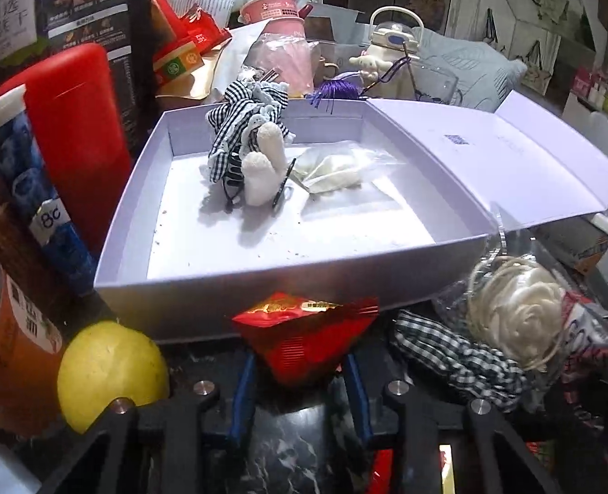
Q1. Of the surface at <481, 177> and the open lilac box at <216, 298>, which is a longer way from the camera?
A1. surface at <481, 177>

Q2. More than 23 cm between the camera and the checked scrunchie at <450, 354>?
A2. No

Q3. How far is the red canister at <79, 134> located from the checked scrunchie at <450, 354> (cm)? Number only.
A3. 25.3

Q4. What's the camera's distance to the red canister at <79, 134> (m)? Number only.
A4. 0.125

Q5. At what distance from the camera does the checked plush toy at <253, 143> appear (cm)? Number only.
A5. 18.2

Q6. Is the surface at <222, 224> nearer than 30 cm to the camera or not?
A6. Yes

